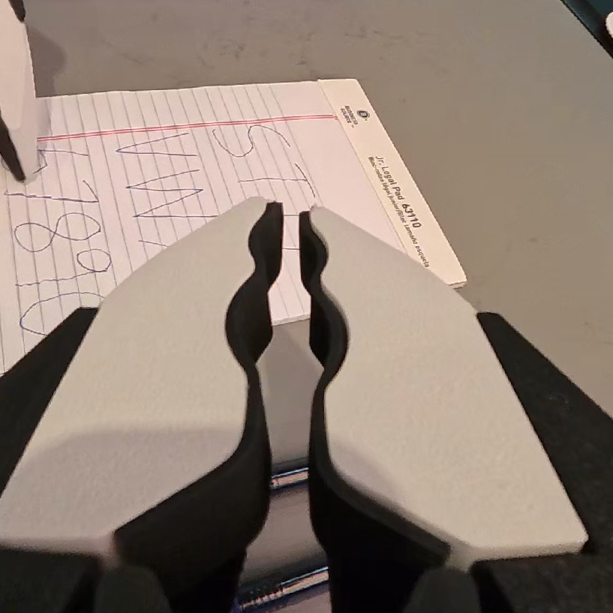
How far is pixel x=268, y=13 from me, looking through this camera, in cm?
32.4 cm
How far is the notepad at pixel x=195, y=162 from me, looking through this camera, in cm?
25.6 cm
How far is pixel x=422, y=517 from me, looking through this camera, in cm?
6.8 cm
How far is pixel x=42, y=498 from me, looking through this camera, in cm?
6.7 cm
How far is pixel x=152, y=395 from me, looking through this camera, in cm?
8.0 cm
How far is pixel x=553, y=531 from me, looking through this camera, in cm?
6.7 cm
